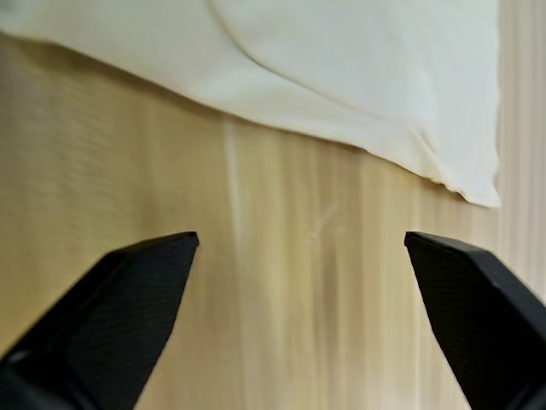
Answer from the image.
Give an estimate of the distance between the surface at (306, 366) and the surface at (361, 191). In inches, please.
4.7 in.
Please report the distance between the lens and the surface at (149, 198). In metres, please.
0.108 m.
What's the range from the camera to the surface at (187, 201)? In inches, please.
4.6 in.
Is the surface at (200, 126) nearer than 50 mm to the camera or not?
No.
